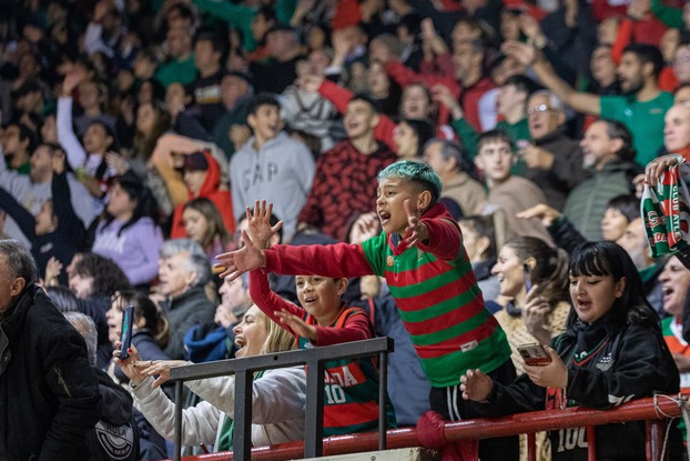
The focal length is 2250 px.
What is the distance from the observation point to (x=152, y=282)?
1437 cm

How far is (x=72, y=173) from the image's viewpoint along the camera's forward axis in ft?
54.0

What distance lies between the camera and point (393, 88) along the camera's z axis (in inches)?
621

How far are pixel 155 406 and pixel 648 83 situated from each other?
7.03m

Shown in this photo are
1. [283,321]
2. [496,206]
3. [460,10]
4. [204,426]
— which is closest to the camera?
[283,321]

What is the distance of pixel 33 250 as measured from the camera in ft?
50.1

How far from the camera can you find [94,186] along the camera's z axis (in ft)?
53.4

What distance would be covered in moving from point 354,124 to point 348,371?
782 centimetres

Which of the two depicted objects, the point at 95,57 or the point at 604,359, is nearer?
the point at 604,359

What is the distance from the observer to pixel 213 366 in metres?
6.77

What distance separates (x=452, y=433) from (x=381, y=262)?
86 cm

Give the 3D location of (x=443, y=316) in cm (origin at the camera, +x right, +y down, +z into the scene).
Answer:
(30, 27, 698)

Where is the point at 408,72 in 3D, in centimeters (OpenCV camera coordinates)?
(45, -111, 1587)

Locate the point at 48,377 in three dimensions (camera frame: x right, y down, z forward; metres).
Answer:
(-1.01, 0.50, 7.63)

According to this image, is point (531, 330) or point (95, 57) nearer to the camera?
point (531, 330)

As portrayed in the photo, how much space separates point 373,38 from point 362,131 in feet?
4.87

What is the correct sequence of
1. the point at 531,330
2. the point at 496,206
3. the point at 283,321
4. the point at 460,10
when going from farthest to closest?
1. the point at 460,10
2. the point at 496,206
3. the point at 531,330
4. the point at 283,321

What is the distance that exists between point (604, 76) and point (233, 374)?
8020mm

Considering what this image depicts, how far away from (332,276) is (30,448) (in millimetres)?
1232

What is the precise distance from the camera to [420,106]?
49.7ft

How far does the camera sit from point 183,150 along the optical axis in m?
16.4

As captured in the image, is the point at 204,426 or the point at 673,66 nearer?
the point at 204,426

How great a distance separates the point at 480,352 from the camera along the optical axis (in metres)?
6.98
